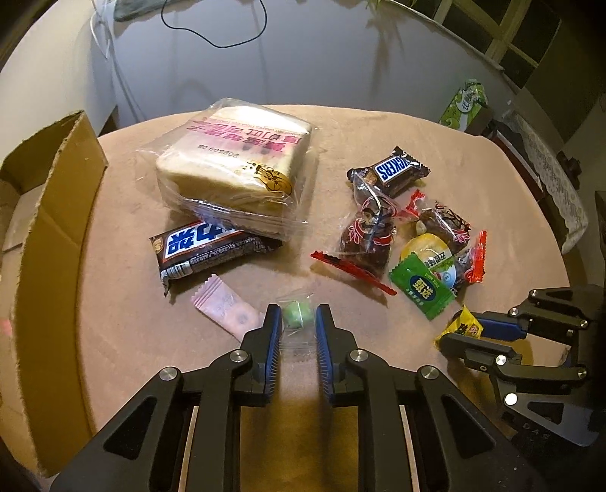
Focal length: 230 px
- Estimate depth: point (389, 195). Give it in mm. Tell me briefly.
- Point (389, 195) sits 173 millimeters from the camera.
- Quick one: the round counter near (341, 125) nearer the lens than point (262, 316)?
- no
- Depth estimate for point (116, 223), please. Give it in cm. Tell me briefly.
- Point (116, 223) sits 13.3 centimeters from the camera.
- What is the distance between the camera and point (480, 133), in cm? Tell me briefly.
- The distance from the camera to point (480, 133) is 67.2 centimeters.
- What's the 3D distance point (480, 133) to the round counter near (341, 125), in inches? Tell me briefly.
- Point (480, 133) and the round counter near (341, 125) sit about 36.9 inches from each other.
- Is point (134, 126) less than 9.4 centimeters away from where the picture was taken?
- no
